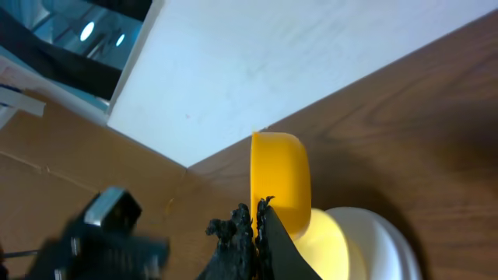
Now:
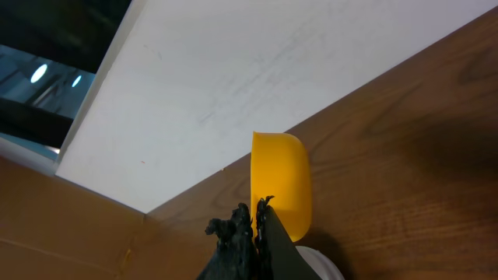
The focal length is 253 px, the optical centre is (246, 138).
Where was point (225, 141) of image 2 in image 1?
[271, 98]
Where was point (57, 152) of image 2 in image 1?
[108, 103]
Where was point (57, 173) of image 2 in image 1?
[108, 123]
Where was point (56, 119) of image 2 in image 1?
[107, 70]
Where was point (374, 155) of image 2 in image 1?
[455, 115]
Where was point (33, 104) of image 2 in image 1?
[88, 57]
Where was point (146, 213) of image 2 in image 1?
[188, 167]
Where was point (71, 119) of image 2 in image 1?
[119, 71]
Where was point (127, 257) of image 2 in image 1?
[170, 206]
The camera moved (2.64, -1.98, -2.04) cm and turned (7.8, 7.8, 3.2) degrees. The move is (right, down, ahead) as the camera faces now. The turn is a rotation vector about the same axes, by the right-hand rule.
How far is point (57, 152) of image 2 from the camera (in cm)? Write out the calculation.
Same point in image 1: (108, 103)
Lens distortion: small
Corrected for the turn = (108, 103) rotated by (-7.8, -7.8, -3.2) degrees = (60, 146)
Parallax in y = 146 - 152 = -6 px, too small to triangulate
Estimated depth ≈ 86.9 cm
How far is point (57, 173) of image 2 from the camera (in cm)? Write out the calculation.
Same point in image 1: (108, 123)
Lens distortion: small
Corrected for the turn = (108, 123) rotated by (-7.8, -7.8, -3.2) degrees = (59, 167)
Parallax in y = 167 - 173 = -6 px, too small to triangulate
Estimated depth ≈ 86.4 cm
